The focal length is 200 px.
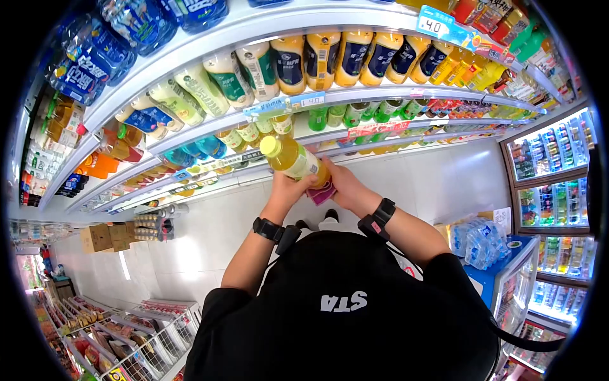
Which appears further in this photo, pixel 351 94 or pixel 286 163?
pixel 351 94

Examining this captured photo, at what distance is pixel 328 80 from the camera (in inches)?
15.19

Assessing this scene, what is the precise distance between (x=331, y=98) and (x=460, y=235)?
1.343 m

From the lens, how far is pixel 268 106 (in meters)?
0.421

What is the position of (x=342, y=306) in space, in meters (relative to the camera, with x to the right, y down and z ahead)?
(0.045, 0.136, 0.200)

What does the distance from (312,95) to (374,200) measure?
0.903 ft

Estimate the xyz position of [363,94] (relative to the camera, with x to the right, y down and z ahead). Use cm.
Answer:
(14.8, -24.8, 43.6)

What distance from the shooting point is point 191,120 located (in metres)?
0.382

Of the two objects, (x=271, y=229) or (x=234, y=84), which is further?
(x=271, y=229)

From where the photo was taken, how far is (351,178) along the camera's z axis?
1.315 feet

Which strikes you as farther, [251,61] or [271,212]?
[271,212]

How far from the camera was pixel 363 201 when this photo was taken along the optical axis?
15.23 inches

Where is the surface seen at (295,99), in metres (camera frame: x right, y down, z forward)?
(-0.022, -0.216, 0.420)

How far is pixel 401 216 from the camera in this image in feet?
1.186

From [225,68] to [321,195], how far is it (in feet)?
1.103

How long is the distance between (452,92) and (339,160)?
3.107 ft

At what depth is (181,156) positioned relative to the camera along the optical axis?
58.0 cm

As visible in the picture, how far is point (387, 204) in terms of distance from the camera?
1.234 feet

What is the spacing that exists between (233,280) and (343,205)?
0.941 ft

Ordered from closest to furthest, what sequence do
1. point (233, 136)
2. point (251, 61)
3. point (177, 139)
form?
point (251, 61) < point (177, 139) < point (233, 136)

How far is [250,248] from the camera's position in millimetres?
378

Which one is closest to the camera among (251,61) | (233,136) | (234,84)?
(251,61)

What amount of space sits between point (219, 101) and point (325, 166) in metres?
0.286
